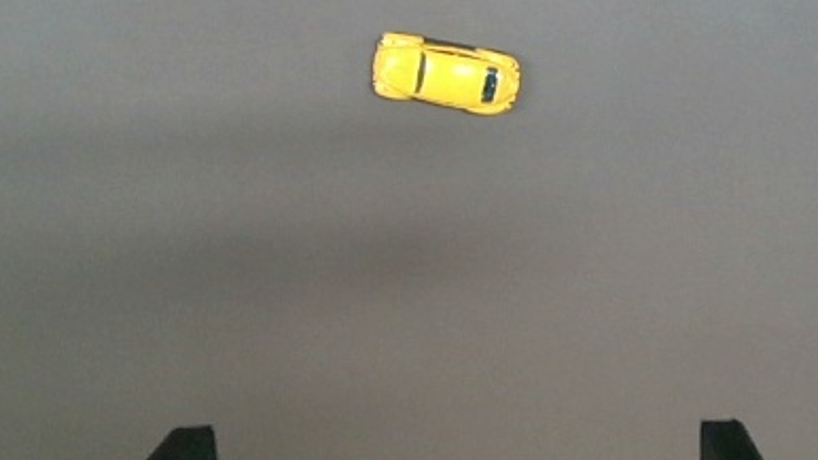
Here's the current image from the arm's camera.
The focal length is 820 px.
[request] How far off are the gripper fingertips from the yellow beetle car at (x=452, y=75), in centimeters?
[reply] 42.4 cm
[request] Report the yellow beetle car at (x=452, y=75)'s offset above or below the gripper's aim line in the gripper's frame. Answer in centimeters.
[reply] up: 5.5 cm
